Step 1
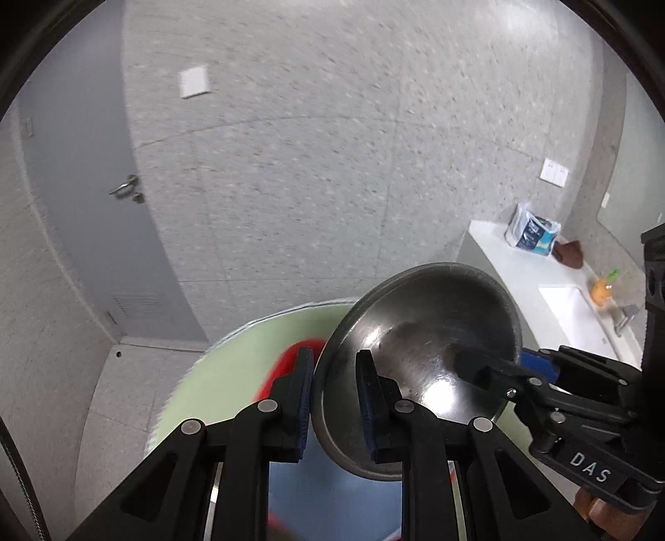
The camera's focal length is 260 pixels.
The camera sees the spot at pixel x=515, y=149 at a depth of 64 cm.
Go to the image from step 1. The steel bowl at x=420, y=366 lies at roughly 15 cm from the camera.
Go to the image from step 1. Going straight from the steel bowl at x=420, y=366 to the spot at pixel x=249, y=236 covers 87 cm.
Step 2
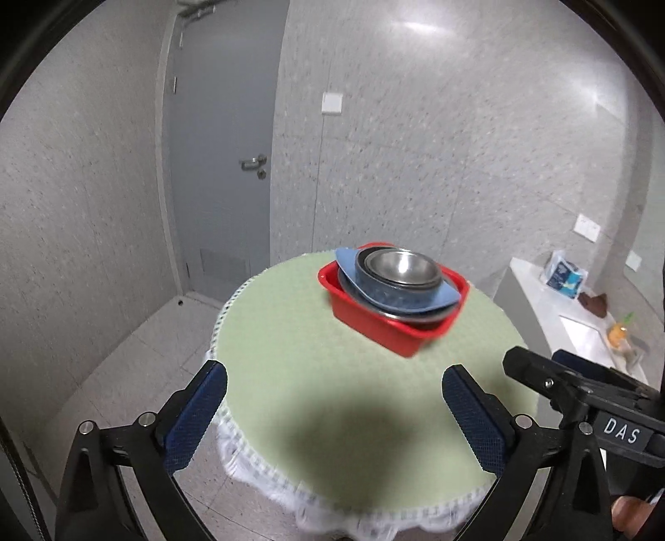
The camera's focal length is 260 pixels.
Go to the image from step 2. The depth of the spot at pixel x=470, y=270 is 121 cm.
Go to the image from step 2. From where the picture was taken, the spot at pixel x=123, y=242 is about 128 cm away.
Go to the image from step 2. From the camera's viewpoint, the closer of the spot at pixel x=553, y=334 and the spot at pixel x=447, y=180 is the spot at pixel x=553, y=334.
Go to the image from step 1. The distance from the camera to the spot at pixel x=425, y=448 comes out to 6 cm.
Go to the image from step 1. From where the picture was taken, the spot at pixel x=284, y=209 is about 84 cm away.
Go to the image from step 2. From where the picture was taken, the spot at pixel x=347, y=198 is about 122 cm away.
